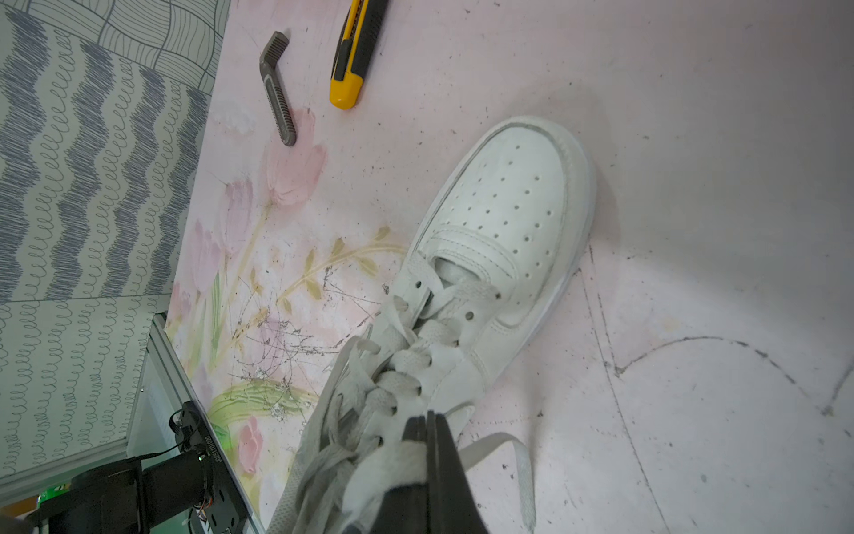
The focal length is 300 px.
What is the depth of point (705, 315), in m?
0.144
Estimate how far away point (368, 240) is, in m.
0.268
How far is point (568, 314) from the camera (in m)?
0.177
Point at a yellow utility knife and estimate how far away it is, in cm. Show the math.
Pixel: (360, 32)
Endpoints: (337, 46), (371, 56)
Size in the image = sqrt((371 - 337)^2 + (56 - 46)^2) = 35 px
True size ≈ 3.1 cm
Depth = focal length * true size / size in the image = 300 * 3.1 / 35 = 26.6 cm
